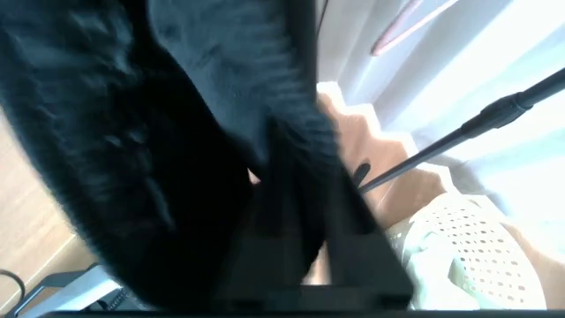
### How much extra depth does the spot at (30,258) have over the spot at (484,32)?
Looks like 13.4 inches.

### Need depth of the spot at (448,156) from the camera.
43.5 inches.

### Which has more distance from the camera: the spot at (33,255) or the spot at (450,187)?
The spot at (450,187) is further.

